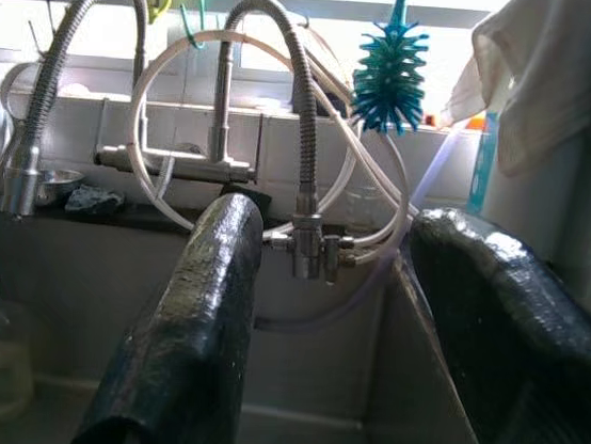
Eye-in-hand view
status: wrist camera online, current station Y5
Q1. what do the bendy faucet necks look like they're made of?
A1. shiny metal

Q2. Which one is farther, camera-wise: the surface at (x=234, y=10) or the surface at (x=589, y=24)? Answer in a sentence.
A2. In terms of distance to the camera, between the surface at (x=234, y=10) and the surface at (x=589, y=24) the larger belongs to the surface at (x=234, y=10).

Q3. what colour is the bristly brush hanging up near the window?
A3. teal blue

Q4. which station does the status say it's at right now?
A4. station Y5

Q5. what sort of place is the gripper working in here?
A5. it's at a sink, in front of a white tiled wall with a window above.

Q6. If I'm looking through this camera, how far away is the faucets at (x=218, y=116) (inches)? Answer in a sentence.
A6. The faucets at (x=218, y=116) is at a depth of 17.9 inches.

